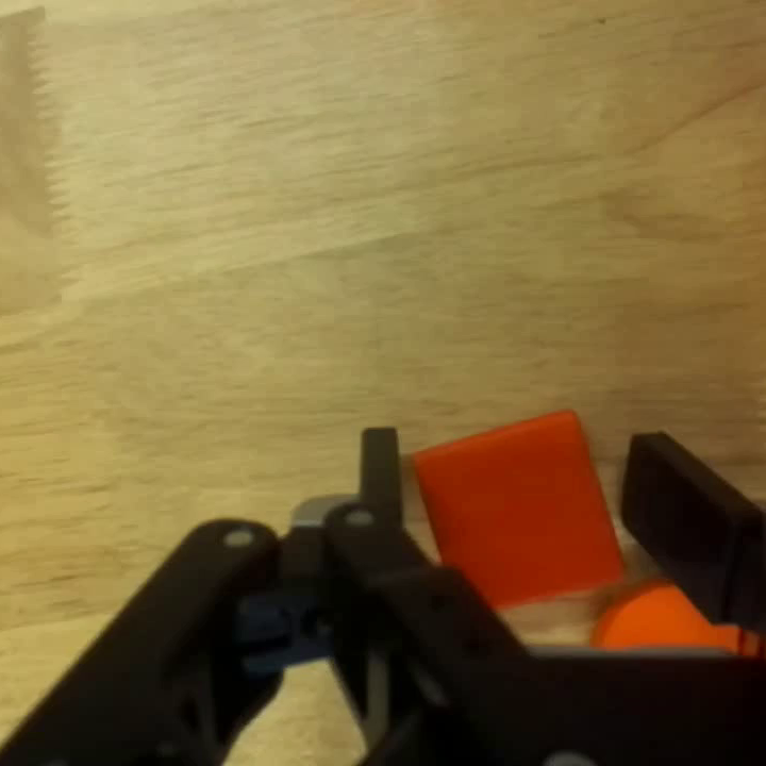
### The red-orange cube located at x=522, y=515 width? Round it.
It measures about 3 cm.

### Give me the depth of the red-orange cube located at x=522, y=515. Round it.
Depth: 14 cm.

